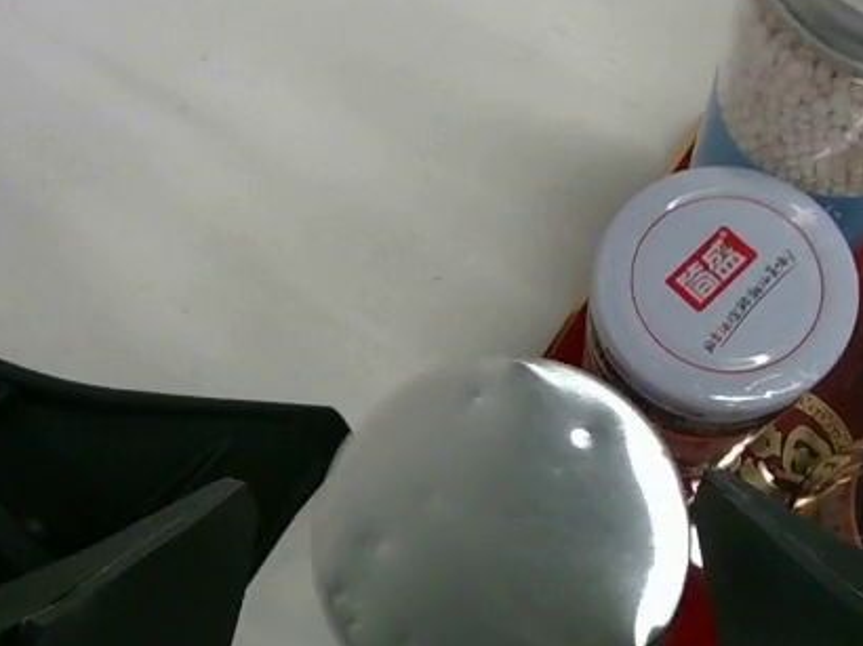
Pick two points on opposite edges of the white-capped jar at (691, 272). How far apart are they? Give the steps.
True size ~ 6.0 cm
Endpoints: (628, 202), (801, 394)
Size in pixels = sqrt((801 - 628)**2 + (394 - 202)**2) = 258 px
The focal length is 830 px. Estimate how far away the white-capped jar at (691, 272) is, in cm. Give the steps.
Distance from the camera = focal length * true size / size in pixels = 830 * 6.0 / 258 = 19.3 cm
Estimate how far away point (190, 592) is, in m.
0.120
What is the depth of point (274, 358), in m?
0.298
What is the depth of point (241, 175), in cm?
32.0
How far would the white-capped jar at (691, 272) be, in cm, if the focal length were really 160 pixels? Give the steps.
Distance from the camera = focal length * true size / size in pixels = 160 * 6.0 / 258 = 3.7 cm
